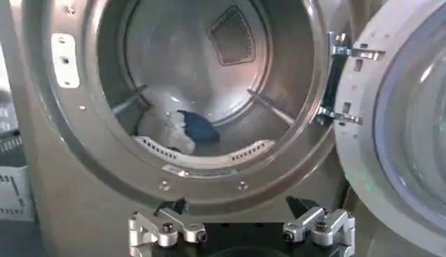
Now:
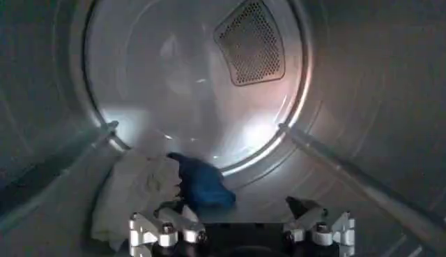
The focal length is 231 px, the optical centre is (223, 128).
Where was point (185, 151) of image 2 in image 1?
[188, 109]
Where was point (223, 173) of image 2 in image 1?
[214, 124]
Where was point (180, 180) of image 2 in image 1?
[185, 124]
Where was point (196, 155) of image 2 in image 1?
[196, 112]
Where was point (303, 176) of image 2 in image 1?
[262, 122]
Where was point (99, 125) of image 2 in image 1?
[133, 88]
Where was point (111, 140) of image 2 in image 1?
[139, 99]
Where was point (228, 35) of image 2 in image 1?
[217, 32]
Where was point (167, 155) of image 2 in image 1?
[177, 111]
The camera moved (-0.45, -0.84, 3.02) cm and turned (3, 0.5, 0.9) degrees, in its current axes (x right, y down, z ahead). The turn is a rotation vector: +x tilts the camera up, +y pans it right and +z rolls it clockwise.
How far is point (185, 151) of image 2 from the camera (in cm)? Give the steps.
Same point in image 1: (188, 109)
Lens distortion: small
Without the rotation = (188, 109) rotated by (-3, -0.5, -0.9) degrees = (186, 122)
Shift in y = 122 - 151 = -29 px
Pixels from centre = 122 - 128 = -6 px
Depth = (focal length × move down - pixels from centre × move ahead) / shift = (231 × (-0.84) - (-6) × 3.02) / (-29) = (-194.04 - (-18.12)) / (-29) = -175.92 / (-29) = 6.1 cm
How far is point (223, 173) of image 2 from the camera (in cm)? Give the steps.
Same point in image 1: (214, 124)
Lens distortion: small
Without the rotation = (214, 124) rotated by (-3, -0.5, -0.9) degrees = (212, 136)
Shift in y = 136 - 173 = -37 px
Pixels from centre = 136 - 128 = 8 px
Depth = (focal length × move down - pixels from centre × move ahead) / shift = (231 × (-0.84) - 8 × 3.02) / (-37) = (-194.04 - 24.16) / (-37) = -218.2 / (-37) = 5.9 cm
